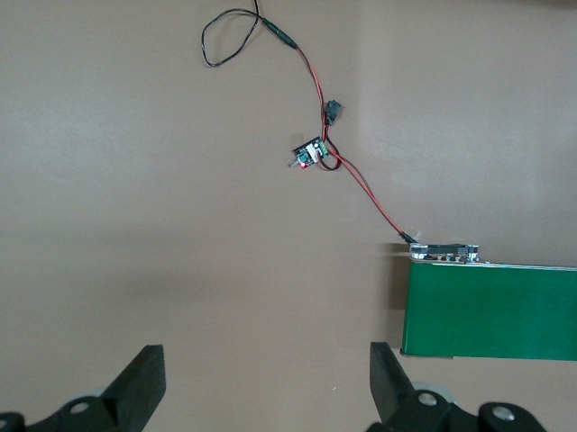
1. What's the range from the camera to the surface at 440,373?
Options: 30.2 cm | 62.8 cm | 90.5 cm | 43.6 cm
62.8 cm
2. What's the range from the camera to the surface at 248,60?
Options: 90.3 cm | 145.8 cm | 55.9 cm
55.9 cm
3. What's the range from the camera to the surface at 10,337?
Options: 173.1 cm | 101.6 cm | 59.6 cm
59.6 cm
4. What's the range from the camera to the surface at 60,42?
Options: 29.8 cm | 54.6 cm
54.6 cm
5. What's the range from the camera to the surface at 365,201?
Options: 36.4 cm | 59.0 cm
59.0 cm
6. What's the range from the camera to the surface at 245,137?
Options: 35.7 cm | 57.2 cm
57.2 cm
